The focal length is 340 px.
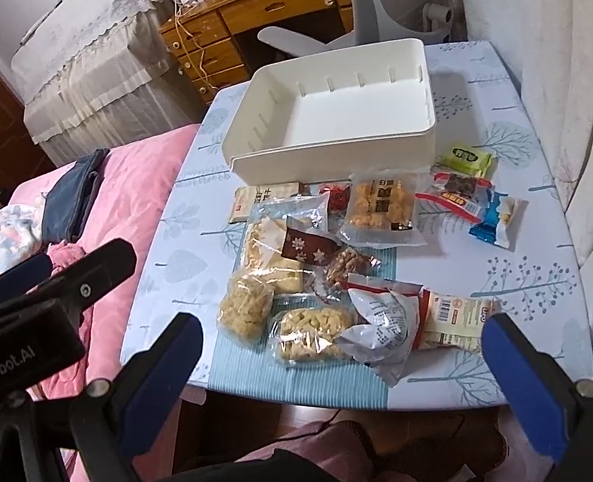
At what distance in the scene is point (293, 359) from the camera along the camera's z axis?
14.77 inches

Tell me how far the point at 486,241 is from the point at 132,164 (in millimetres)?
1083

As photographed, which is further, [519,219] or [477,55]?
[477,55]

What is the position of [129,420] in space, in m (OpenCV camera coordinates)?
(-0.046, 0.048, 0.075)

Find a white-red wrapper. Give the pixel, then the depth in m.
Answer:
(386,327), 0.303 m

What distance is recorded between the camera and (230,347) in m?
0.436

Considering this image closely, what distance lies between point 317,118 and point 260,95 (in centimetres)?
12.2

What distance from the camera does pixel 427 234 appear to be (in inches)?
15.95

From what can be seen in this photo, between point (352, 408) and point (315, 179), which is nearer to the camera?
point (352, 408)

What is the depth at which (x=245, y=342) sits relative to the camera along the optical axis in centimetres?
42.7

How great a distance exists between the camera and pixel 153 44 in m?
1.418

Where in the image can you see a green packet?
[466, 160]

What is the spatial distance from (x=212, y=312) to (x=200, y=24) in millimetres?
1353

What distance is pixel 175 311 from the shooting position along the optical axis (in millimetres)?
501

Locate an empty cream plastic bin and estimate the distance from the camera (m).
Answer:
[336, 113], 0.581 m

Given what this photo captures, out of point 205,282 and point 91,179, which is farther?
point 91,179

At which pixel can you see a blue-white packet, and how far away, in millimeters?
(499, 221), 348 millimeters

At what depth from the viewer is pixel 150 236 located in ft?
2.760

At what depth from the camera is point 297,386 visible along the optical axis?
14.83 inches

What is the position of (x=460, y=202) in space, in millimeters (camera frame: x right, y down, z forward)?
(191, -43, 365)

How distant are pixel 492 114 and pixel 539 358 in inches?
19.79
